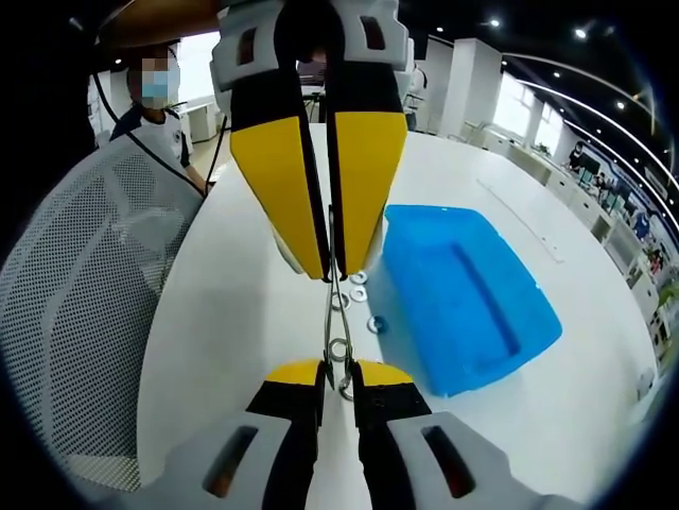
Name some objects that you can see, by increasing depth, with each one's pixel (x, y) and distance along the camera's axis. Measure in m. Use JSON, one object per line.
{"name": "metal washer", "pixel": [376, 324], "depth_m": 0.171}
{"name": "blue plastic tray", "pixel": [474, 315], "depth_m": 0.179}
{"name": "metal washer", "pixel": [359, 294], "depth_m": 0.191}
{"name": "metal washer", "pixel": [360, 277], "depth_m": 0.206}

